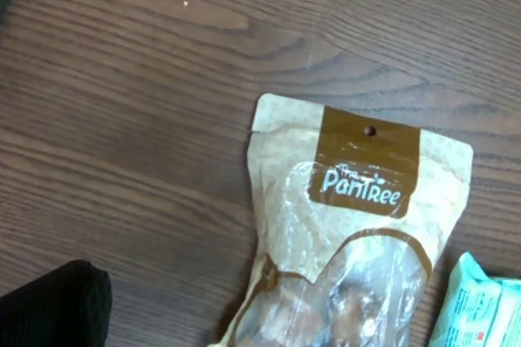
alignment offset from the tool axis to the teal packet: Right 11.0cm / down 18.0cm.
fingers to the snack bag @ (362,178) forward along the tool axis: 17.1cm.
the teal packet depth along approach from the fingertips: 12.8cm.
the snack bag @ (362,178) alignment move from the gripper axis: Right 3.0cm / down 8.1cm.
